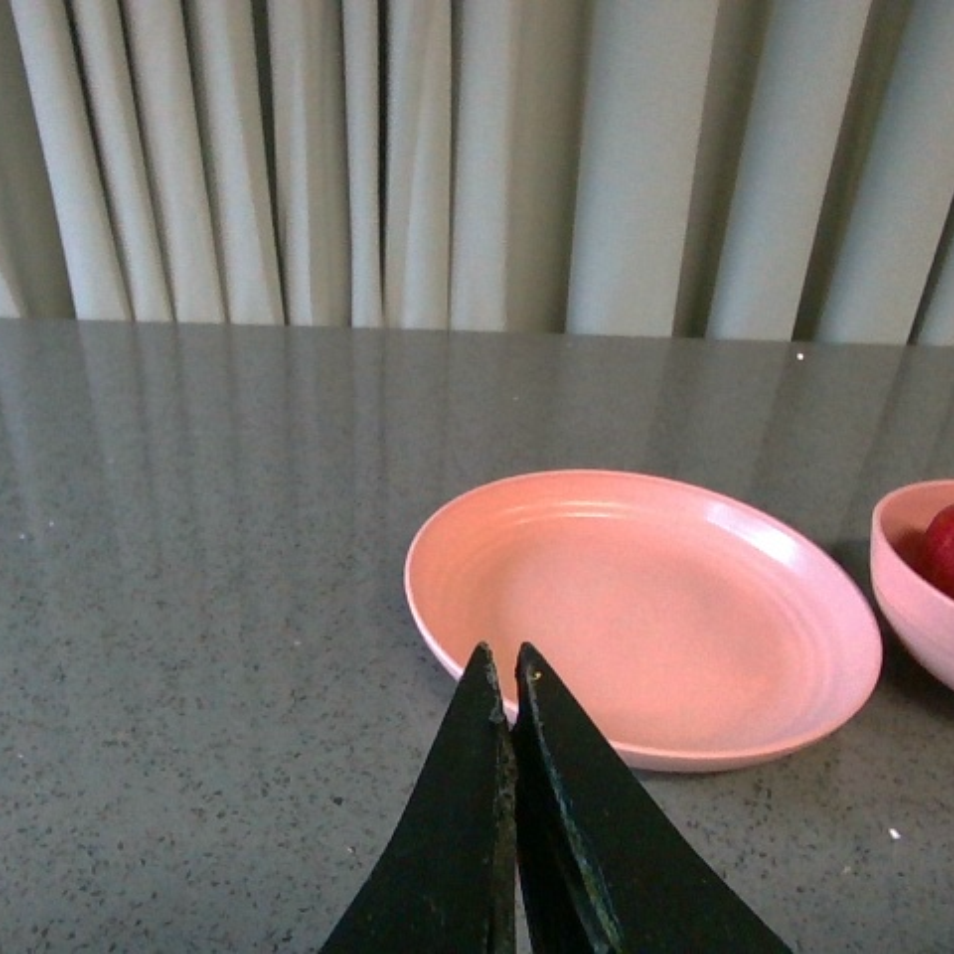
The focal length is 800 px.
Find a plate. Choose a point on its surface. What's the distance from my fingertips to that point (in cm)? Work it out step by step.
Where the fingertips would meet: pixel (486, 656), depth ≈ 10.2 cm
Plate: pixel (706, 635), depth ≈ 34.6 cm
Ahead = object depth - fingertip depth = 34.6 - 10.2 = 24.4 cm
Right of the fingertips ≈ 11.8 cm
Down from the fingertips ≈ 4.3 cm
Distance = √(ahead² + right² + down²) = √(24.4² + 11.8² + 4.3²) = 27.4 cm
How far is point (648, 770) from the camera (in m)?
0.284
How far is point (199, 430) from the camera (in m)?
0.528
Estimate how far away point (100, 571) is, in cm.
38.4
